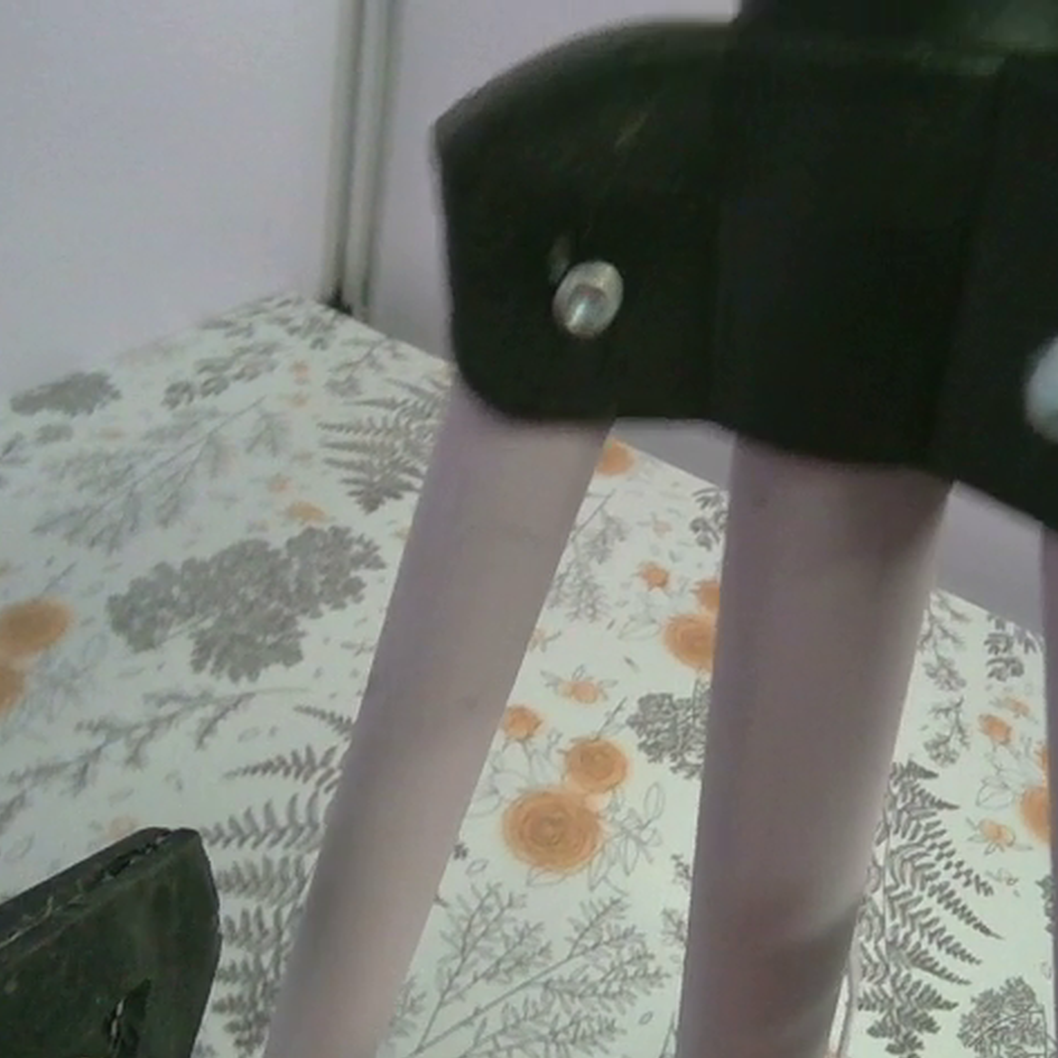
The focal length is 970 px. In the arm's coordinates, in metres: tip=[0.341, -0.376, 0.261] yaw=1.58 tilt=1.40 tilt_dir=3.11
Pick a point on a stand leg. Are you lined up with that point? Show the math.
Stand leg: pixel (505, 487)
Spot straight below the gripper: (670, 886)
Offset right in the image: about -0.023 m
Offset up in the image: about 0.007 m
Image right, in the arm's axes = (cos(yaw), sin(yaw)) = (cos(1.58), sin(1.58)) = (-0.009, 1.000)
Image up, in the arm's axes = (-sin(yaw), cos(yaw)) = (-1.000, -0.009)
Move = offset right * image right + offset up * image up = -0.023 * (-0.009, 1.000) + 0.007 * (-1.000, -0.009) = (-0.007, -0.023) m
Goal = tip + move = (0.341, -0.376) + (-0.007, -0.023) = (0.334, -0.399) m
Length of the move = sqrt((-0.007)^2 + (-0.023)^2) = 0.024 m
Lined up (within 0.02 m)? 0.024 >= 0.02, so no
